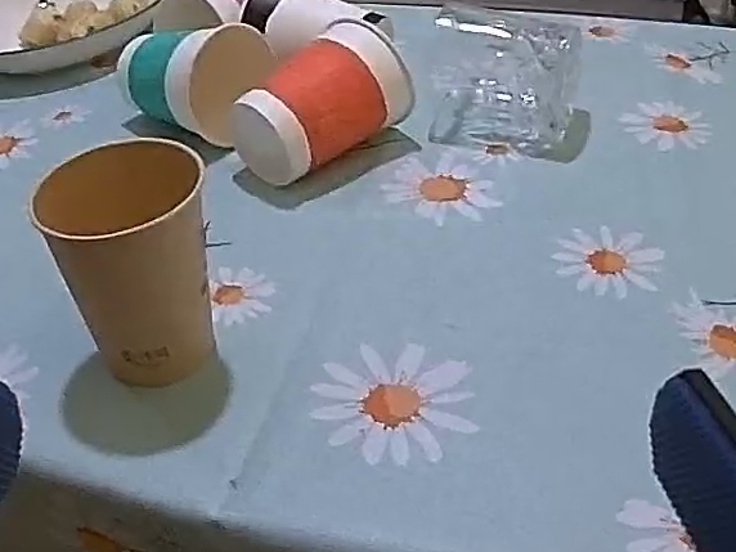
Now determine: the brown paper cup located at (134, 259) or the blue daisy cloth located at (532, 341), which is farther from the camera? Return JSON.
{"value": "blue daisy cloth"}
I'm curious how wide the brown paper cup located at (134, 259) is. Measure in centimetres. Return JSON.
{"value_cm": 5.8}
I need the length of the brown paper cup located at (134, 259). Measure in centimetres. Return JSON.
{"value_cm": 10.3}
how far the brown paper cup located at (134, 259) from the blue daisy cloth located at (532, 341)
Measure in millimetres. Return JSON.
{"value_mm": 170}
